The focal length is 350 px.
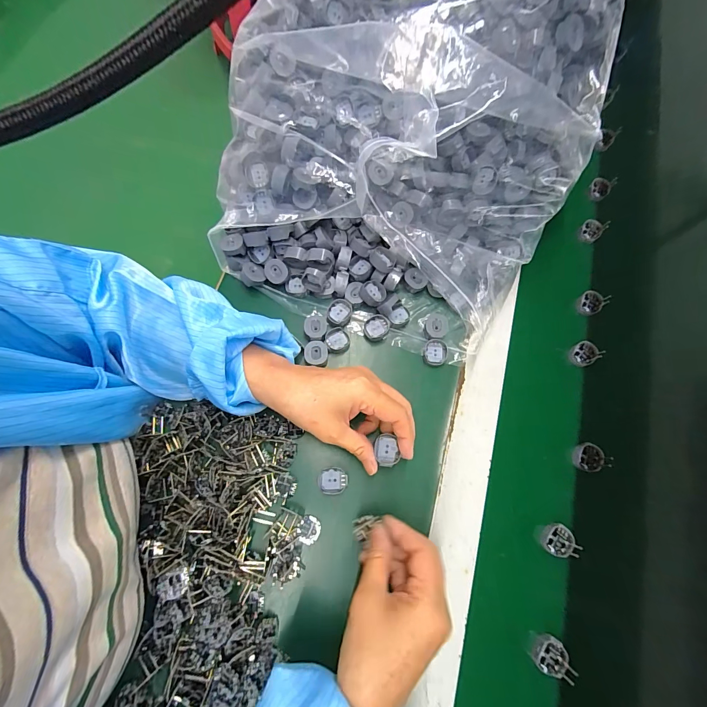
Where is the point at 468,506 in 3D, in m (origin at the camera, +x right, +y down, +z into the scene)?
(0.115, 0.153, 0.349)

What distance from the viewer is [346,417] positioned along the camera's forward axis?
303mm

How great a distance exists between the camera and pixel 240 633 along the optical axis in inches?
11.20

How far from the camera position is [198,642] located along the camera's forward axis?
285 millimetres

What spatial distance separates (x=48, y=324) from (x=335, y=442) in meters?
0.235

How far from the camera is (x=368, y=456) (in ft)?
1.040

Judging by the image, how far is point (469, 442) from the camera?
0.367m

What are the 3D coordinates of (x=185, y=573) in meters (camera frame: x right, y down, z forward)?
(-0.143, 0.188, 0.298)

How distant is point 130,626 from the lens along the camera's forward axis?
0.854 feet

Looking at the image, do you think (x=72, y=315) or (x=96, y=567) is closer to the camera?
(x=96, y=567)

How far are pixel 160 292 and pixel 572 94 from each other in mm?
455

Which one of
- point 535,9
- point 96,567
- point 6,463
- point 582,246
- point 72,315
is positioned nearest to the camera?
point 6,463

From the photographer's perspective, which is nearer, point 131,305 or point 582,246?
point 131,305

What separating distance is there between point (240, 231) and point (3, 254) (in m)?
0.205

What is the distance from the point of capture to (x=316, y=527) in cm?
33.7

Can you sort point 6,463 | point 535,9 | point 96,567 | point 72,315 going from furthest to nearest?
point 535,9, point 72,315, point 96,567, point 6,463

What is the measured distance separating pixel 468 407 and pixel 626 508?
16.52 inches

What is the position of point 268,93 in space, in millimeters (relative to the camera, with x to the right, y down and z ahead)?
(-88, -272, 364)

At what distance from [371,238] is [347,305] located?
79 millimetres

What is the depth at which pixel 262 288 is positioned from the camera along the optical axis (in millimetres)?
407

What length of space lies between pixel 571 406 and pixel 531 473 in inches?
3.67

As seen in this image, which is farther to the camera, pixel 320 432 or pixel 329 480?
pixel 329 480

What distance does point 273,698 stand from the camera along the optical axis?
0.737 feet
